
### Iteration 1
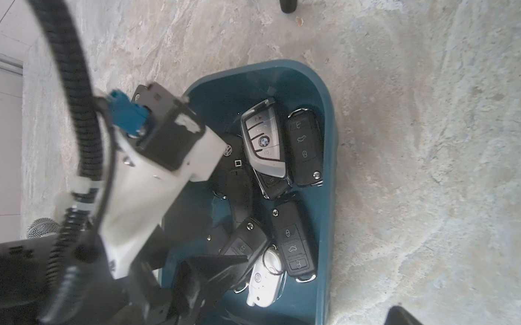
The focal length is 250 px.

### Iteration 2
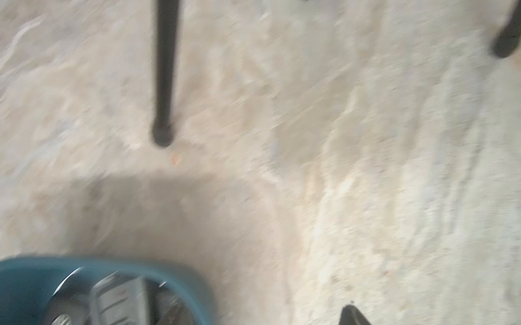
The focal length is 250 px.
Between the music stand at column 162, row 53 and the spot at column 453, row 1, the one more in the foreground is the music stand at column 162, row 53.
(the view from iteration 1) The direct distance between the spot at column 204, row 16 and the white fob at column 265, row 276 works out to 31.8 cm.
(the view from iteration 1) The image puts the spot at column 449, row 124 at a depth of 19.1 cm.
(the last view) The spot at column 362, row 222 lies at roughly 21.3 cm from the camera.
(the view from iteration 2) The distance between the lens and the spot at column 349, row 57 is 23.5 cm.
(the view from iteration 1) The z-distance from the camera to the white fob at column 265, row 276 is 24.4 cm.
